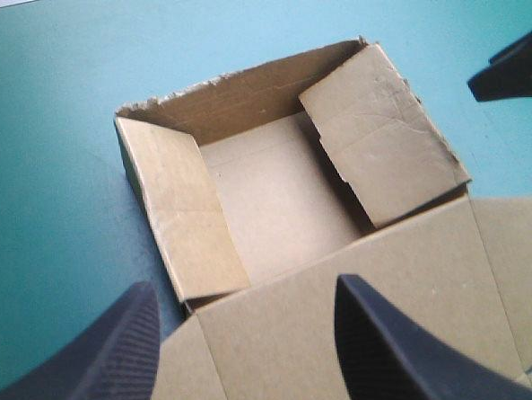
### Should you shift left or right to be lined up with the brown box near [272, 192]?
right

